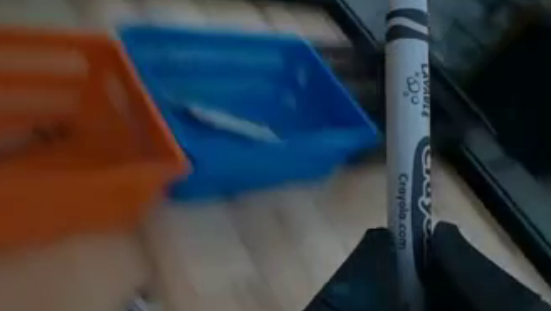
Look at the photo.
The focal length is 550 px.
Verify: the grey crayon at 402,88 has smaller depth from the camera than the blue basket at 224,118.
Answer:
Yes.
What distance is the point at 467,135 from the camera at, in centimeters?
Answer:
47.4 cm.
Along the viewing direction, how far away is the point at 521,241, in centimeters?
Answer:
45.2 cm.
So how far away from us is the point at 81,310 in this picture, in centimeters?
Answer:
27.4 cm.
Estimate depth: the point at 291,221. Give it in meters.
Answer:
0.371 m.
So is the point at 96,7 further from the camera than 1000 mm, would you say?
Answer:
No.
